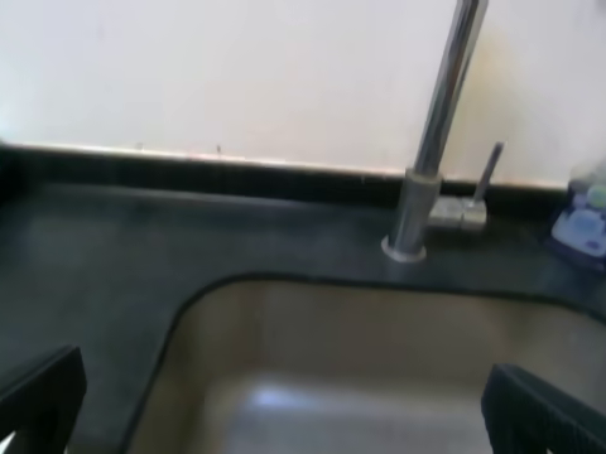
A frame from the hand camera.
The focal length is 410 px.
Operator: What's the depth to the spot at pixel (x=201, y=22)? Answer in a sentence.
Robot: It's about 0.458 m away.
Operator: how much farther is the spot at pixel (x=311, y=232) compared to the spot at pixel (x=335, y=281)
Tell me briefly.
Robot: Close to 0.064 m.
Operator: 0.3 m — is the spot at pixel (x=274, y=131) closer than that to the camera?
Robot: No
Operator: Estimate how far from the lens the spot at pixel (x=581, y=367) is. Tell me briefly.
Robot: Looks like 0.406 m.
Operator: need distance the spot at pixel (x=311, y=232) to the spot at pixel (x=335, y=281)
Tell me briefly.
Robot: About 0.083 m, straight-line.
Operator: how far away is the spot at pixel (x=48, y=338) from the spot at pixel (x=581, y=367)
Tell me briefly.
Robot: approx 0.483 m
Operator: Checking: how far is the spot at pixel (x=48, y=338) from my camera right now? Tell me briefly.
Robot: 0.315 m from the camera.
